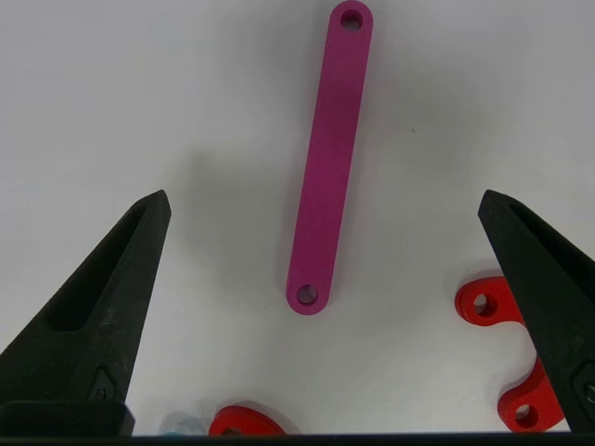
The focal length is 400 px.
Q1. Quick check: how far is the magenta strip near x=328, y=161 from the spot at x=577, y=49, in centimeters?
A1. Straight line: 11.9 cm.

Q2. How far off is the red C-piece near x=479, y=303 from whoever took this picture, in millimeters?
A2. The depth is 173 mm.

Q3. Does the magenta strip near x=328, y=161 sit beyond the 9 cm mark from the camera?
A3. yes

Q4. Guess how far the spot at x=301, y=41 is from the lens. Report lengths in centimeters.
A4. I'd estimate 17.1 cm.

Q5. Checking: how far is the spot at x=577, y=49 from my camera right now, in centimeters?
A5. Approximately 17.0 cm.

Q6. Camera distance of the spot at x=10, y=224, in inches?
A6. Around 6.9 in.

